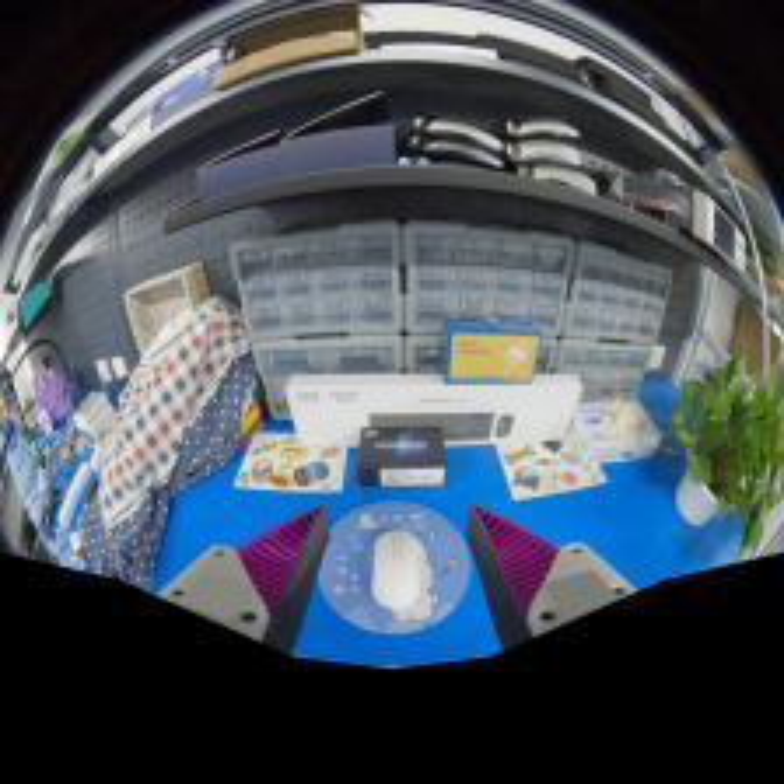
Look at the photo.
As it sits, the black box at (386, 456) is 2 inches tall.
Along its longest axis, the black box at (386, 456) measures 5 inches.
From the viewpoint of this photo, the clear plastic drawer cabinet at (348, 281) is 18 inches away.
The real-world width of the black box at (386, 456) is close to 4 inches.
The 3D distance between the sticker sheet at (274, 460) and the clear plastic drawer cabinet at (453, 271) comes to 18 inches.
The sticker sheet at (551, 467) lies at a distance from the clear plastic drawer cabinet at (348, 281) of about 19 inches.
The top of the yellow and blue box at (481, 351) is 9 inches above the table.
